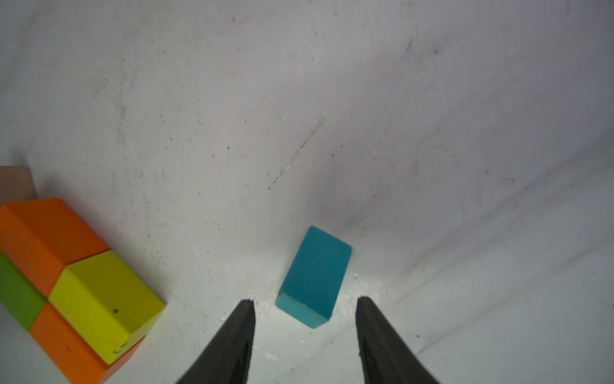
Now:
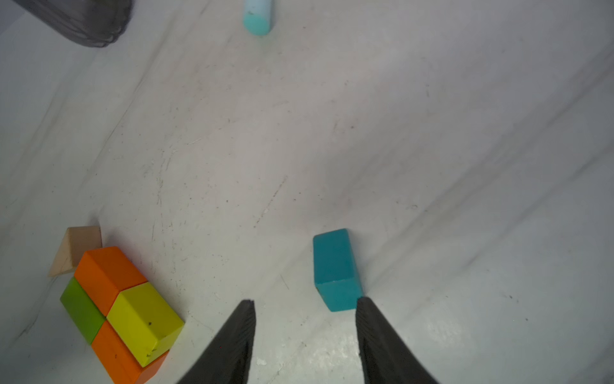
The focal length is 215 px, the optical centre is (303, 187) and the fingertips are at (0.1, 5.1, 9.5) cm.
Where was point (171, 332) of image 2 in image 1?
[148, 320]
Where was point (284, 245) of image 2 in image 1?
[311, 217]
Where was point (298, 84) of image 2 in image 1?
out of view
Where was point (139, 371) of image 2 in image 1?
[104, 369]
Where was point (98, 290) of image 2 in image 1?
[31, 260]
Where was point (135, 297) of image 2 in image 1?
[91, 274]
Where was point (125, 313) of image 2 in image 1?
[76, 295]
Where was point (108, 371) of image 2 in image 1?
[58, 365]
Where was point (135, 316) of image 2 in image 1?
[93, 301]
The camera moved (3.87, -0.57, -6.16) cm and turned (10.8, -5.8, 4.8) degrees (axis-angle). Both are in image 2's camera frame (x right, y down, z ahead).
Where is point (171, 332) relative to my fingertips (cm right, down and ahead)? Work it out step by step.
Same point in image 1: (148, 320)
Lens distortion: small
With the camera's turn undone = (148, 320) rotated by (-10.8, 5.8, -4.8) degrees = (173, 386)
Disparity in y = 386 - 332 = 54 px
Pixels from centre = 386 - 187 = 199 px
Depth = (focal length * move down - pixels from centre * move ahead) / disparity = (215 * (-0.57) - 199 * (-6.16)) / 54 = (-122.55 - (-1225.84)) / 54 = 1103.29 / 54 = 20.4 cm
Right of the camera ~ -12.5 cm
Down from the camera ~ 12.9 cm
Offset = (right, down, depth) - fingertips = (-12.5, 12.9, 20.4) - (0.1, 5.1, 9.5) = (-12.6, 7.8, 10.9) cm
Between the fingers? no
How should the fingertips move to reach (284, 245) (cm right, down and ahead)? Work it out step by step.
Same point in image 1: (311, 217)
Lens distortion: small
With the camera's turn undone = (311, 217) rotated by (-10.8, 5.8, -4.8) degrees = (338, 259)
Disparity in x = 338 - 284 = 54 px
Pixels from centre = 338 - 303 = 35 px
Depth = (focal length * move right - pixels from centre * move ahead) / disparity = (215 * 3.87 - 35 * (-6.16)) / 54 = (832.05 - (-215.6)) / 54 = 1047.65 / 54 = 19.4 cm
Right of the camera ~ -1.7 cm
Down from the camera ~ 4.8 cm
Offset = (right, down, depth) - fingertips = (-1.7, 4.8, 19.4) - (0.1, 5.1, 9.5) = (-1.8, -0.3, 9.9) cm
Between the fingers? no
